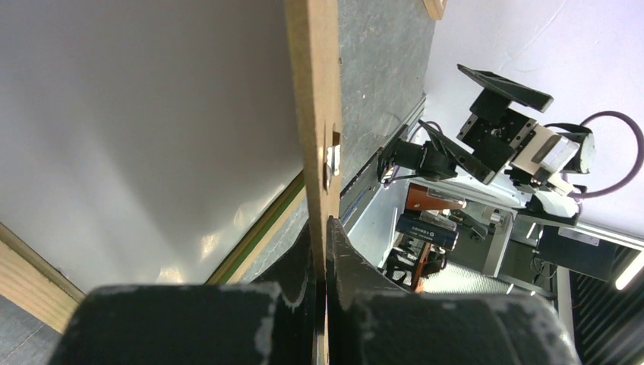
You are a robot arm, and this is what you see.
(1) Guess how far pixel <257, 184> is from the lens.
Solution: 340 mm
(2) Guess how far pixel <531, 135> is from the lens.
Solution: 429 mm
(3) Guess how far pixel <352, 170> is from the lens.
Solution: 597 mm
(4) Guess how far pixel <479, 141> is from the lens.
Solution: 479 mm
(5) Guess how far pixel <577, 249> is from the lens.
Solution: 1092 mm
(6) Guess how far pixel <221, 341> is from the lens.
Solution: 31 mm
